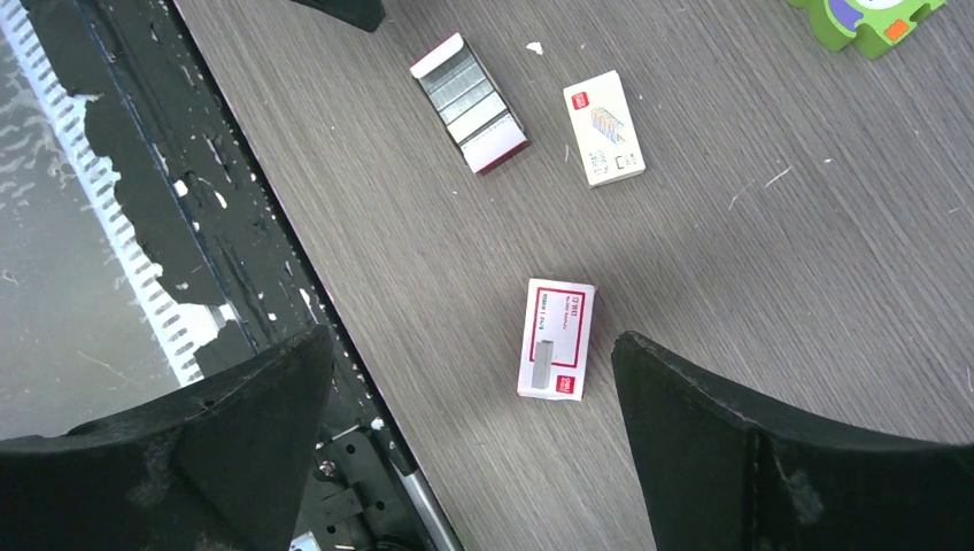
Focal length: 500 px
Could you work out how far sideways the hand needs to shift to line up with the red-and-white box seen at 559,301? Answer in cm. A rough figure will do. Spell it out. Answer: Right: five centimetres.
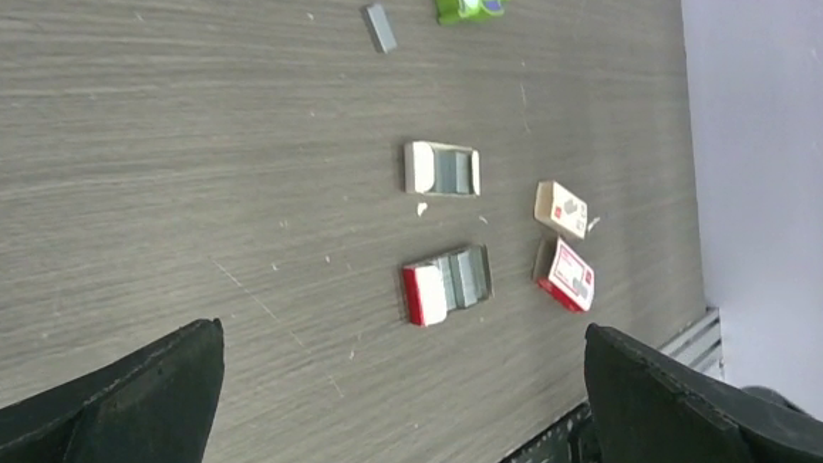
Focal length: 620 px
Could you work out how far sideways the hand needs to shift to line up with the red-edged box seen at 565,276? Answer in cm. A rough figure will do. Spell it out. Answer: Right: twelve centimetres.
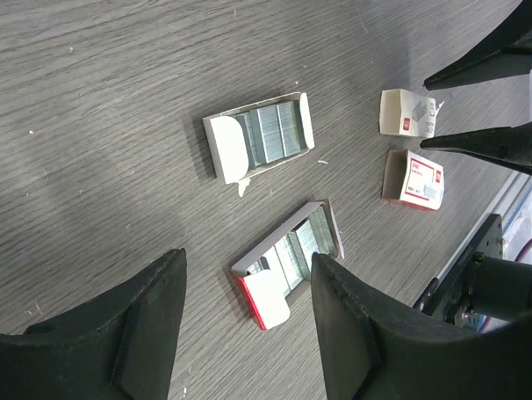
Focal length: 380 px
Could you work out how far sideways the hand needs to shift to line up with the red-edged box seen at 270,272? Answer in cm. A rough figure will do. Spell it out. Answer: Right: one centimetre.
